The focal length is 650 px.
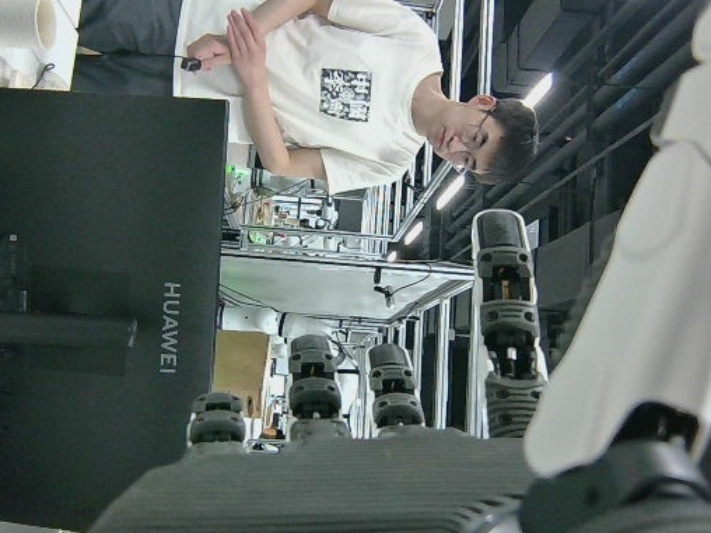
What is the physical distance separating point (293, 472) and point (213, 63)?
5.849 feet

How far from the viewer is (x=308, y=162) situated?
1884mm

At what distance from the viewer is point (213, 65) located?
5.746ft

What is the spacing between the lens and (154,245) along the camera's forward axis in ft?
2.459

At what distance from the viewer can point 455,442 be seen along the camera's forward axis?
11.6cm

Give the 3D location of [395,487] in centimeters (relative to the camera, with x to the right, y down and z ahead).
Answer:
(0.6, 3.4, 10.0)

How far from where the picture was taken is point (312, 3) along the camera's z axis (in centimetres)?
179.6

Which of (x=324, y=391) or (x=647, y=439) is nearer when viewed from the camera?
(x=647, y=439)

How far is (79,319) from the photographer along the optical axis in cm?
69.0

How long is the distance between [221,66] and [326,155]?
376 millimetres

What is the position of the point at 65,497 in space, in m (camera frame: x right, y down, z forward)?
(-0.352, 0.280, 0.781)

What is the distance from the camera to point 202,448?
0.218m

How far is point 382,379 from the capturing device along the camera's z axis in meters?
0.234

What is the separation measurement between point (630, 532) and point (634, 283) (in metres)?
0.034

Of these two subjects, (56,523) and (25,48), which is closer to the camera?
(56,523)

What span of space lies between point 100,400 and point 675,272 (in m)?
0.775

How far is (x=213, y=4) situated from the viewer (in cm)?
177.9

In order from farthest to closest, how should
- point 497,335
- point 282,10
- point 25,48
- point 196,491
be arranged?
1. point 282,10
2. point 25,48
3. point 497,335
4. point 196,491

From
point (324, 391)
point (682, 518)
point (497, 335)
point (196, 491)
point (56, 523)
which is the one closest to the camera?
point (682, 518)

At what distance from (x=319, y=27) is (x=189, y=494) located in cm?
184.0

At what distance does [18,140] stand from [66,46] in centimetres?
58.6

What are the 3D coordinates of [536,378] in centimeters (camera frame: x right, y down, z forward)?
(5.1, 3.1, 18.2)
